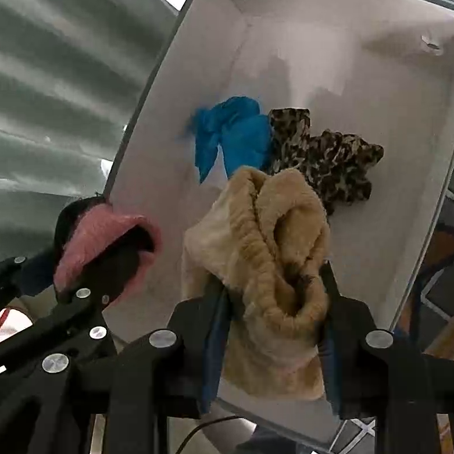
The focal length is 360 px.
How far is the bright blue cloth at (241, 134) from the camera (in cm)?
27.8
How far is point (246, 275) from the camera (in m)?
0.10
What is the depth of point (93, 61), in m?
0.72
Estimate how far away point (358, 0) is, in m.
0.22
